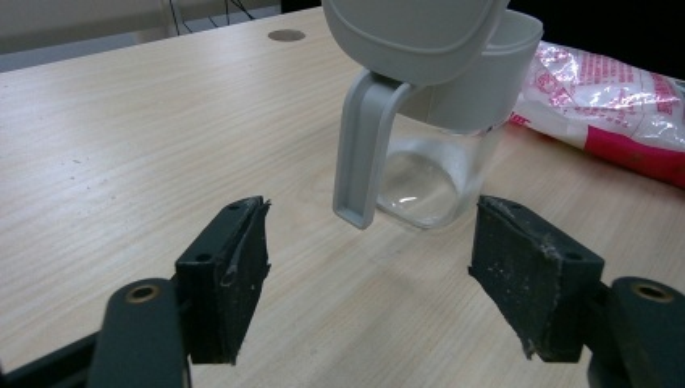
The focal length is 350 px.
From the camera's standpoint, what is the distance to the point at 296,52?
1.351 feet

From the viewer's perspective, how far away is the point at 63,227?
0.636 ft

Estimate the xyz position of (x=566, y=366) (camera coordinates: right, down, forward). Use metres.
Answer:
(0.096, 0.074, 0.149)

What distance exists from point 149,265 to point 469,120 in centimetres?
17.0

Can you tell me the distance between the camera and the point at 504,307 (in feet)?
0.29

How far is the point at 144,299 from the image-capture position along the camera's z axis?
0.06 metres

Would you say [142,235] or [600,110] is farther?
[600,110]

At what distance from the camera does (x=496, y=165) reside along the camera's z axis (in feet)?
0.85

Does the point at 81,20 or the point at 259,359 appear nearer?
the point at 259,359

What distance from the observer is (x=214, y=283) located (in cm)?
6.7

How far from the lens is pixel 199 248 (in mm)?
72

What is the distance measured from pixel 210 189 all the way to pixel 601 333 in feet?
0.68

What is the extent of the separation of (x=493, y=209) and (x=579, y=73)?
0.889 feet

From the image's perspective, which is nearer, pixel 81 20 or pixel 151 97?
pixel 151 97

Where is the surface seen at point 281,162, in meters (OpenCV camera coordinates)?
(-0.043, -0.022, 0.248)

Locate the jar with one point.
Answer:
(437, 154)

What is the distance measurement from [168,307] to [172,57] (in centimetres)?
39.9

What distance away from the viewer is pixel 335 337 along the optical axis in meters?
0.15
